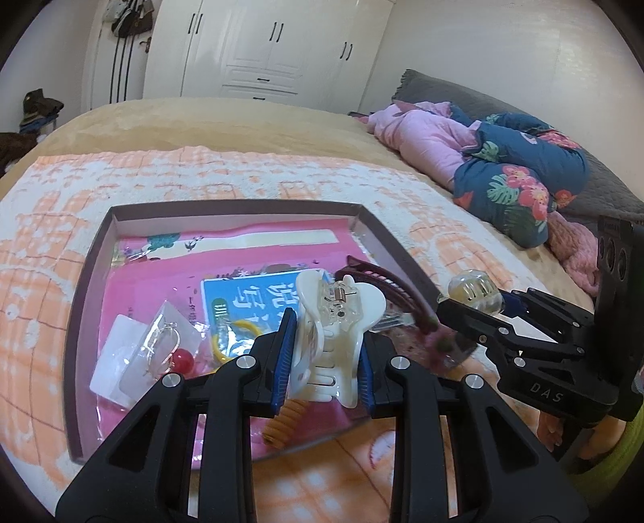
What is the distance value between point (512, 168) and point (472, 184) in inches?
5.68

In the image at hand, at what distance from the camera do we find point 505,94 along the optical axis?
3.624 ft

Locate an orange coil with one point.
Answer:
[286, 423]

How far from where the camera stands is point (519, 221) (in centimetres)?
51.2

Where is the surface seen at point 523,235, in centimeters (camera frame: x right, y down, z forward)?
(56.7, -5.8, 52.8)

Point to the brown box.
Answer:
(87, 278)

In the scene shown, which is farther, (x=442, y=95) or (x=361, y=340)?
(x=442, y=95)

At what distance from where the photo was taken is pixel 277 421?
0.12m

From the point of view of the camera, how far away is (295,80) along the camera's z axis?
80.88 inches

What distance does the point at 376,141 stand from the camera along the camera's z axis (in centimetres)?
107.5

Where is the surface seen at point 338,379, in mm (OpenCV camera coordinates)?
(7, 50, 92)

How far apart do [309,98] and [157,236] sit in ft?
8.63

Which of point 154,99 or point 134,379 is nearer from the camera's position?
point 134,379

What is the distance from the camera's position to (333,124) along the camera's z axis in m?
1.09

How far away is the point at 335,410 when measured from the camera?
0.14m

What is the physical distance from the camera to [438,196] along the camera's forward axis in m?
0.60

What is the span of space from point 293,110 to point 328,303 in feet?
4.60

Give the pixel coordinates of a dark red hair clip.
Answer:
[387,286]

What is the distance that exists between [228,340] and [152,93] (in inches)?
100.63
